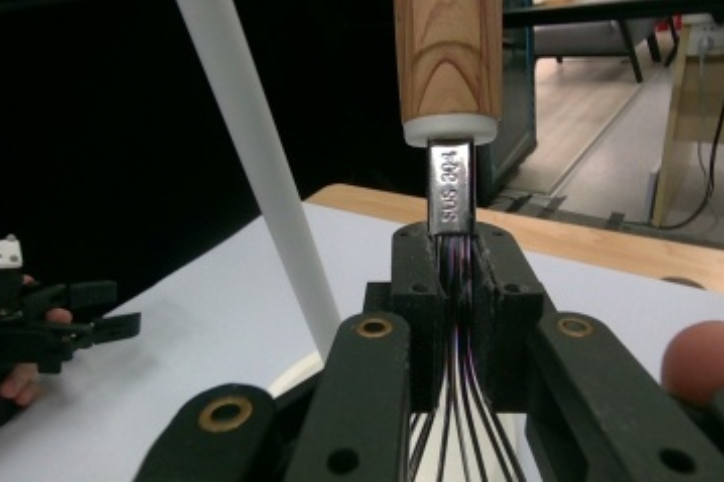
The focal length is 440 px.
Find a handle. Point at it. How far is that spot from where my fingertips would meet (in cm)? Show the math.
Where the fingertips would meet: pixel (449, 273), depth ≈ 11.2 cm
Handle: pixel (448, 59), depth ≈ 9.5 cm
Forward = object depth - fingertip depth = 9.5 - 11.2 = -1.7 cm
Right of the fingertips ≈ -0.1 cm
Down from the fingertips ≈ -4.8 cm
Distance = sqrt(forward^2 + right^2 + down^2) = sqrt((-1.7)^2 + (-0.1)^2 + (-4.8)^2) = 5.1 cm
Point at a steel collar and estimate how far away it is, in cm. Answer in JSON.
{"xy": [452, 188], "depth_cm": 9.8}
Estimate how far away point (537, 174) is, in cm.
221.5
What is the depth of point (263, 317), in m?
0.465
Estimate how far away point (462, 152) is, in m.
0.098
